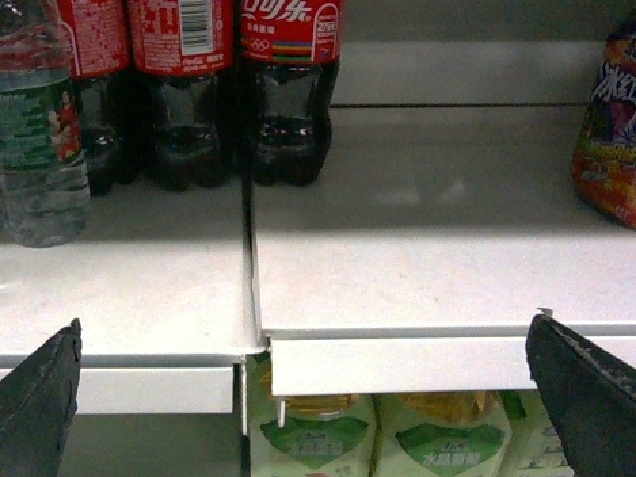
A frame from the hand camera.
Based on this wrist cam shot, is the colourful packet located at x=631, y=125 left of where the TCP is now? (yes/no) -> No
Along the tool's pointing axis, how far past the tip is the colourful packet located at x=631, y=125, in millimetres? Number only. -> 279
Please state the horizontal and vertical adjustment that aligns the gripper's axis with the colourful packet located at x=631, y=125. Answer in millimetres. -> 249 right and 63 down
